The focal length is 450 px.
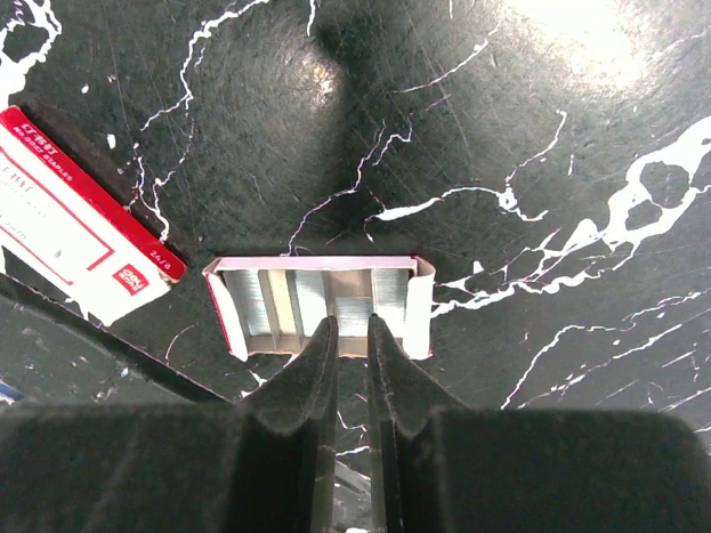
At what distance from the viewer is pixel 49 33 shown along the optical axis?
0.391 ft

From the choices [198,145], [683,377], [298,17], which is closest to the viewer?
[298,17]

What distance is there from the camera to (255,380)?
0.633 feet

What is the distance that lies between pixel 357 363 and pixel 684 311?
117 mm

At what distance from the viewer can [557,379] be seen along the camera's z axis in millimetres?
174

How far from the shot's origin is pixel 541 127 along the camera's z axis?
120 millimetres

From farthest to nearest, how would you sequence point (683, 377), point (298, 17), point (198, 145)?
point (683, 377) > point (198, 145) > point (298, 17)

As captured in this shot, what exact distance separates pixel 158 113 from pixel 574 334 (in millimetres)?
156

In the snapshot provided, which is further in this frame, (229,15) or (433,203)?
(433,203)

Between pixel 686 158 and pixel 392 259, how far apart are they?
0.286 ft

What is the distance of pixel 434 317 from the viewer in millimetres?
162

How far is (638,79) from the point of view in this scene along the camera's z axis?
0.111m

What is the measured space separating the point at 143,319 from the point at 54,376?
0.247ft

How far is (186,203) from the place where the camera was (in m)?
0.145

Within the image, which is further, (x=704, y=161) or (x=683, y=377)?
(x=683, y=377)

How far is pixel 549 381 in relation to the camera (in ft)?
0.574

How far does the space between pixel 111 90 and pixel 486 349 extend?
150mm

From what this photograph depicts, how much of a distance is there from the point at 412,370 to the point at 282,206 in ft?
0.231

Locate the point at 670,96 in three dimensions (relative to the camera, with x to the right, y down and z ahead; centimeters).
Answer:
(8.0, -4.3, 11.2)

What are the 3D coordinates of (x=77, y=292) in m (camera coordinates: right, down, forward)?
(-0.098, 0.009, 0.156)

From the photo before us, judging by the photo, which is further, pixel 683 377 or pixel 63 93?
pixel 683 377

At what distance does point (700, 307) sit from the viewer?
14.8 cm

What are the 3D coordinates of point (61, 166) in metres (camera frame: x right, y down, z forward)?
(-0.089, -0.030, 0.134)
